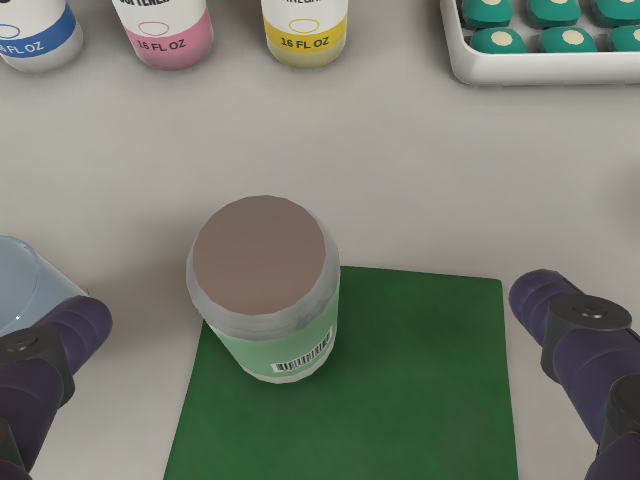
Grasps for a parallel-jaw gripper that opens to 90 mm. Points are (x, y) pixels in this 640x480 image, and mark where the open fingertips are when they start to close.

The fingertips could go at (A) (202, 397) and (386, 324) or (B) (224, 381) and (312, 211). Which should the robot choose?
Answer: B

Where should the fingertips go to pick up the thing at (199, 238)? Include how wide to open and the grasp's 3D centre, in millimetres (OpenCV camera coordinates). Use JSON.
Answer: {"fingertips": [[174, 317], [359, 261]], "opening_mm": 88, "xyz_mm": [-23, 22, 211]}

